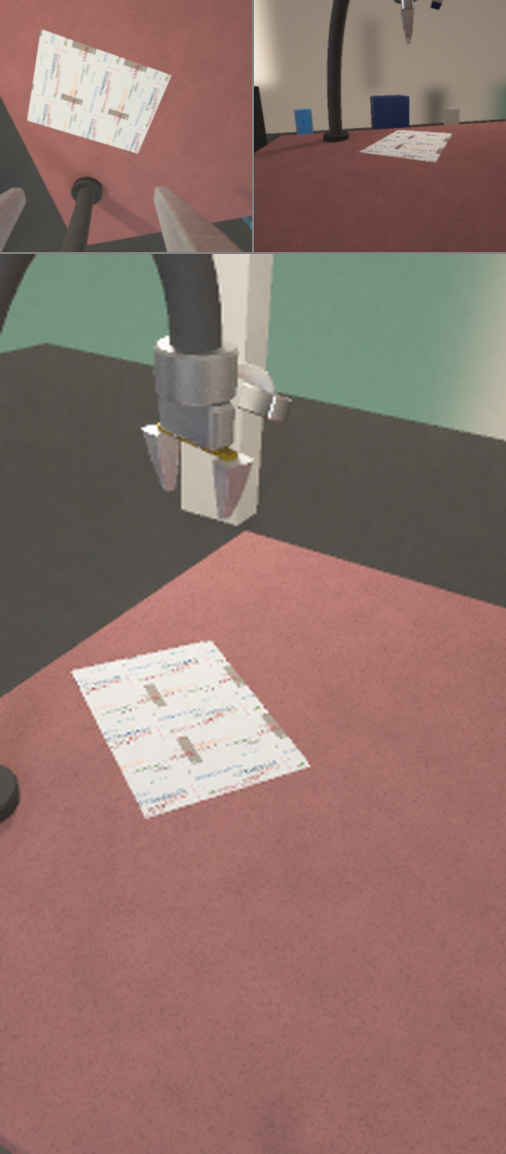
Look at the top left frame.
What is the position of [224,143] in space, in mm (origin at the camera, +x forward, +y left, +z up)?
(432, -254, -45)

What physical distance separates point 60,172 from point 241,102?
0.50 metres

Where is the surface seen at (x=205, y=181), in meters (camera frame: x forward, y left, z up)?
(0.470, -0.225, -0.158)

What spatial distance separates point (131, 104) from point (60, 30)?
0.22 metres

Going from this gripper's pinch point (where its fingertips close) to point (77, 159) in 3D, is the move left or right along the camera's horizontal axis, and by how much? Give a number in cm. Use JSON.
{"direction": "left", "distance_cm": 11.2}

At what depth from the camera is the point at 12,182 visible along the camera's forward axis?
1.41m

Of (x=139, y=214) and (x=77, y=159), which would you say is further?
(x=139, y=214)

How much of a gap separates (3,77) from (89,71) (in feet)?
0.65

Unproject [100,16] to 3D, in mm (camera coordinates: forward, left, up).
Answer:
(313, 53, 222)

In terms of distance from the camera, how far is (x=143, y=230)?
52.0 cm

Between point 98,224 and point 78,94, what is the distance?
0.42m

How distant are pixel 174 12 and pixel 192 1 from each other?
0.122 ft

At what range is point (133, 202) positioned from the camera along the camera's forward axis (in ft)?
1.57

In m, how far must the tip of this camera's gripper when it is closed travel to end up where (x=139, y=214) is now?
0.47

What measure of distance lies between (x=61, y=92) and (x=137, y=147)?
236mm

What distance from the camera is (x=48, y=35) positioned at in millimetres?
315

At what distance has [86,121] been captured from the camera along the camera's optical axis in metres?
0.38

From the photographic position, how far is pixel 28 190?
4.764ft

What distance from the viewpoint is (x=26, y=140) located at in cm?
38.8

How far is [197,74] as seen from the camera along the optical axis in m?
0.37

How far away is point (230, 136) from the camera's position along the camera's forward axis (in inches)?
16.80
